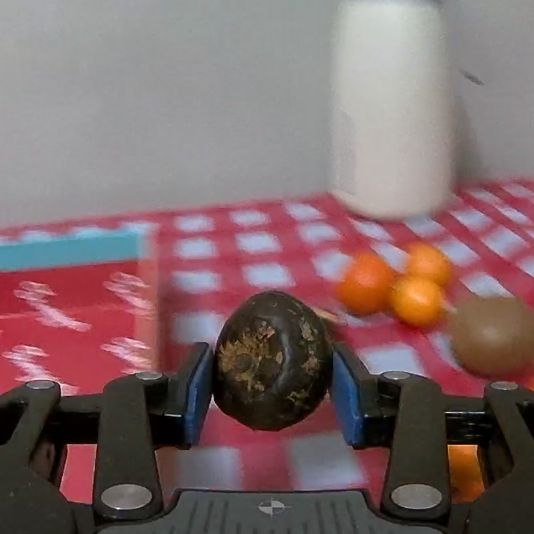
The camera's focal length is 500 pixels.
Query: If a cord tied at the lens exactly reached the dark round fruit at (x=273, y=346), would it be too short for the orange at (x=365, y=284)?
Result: yes
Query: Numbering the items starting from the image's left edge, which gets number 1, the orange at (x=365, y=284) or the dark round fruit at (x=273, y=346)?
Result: the dark round fruit
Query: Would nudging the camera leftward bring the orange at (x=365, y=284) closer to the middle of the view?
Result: no
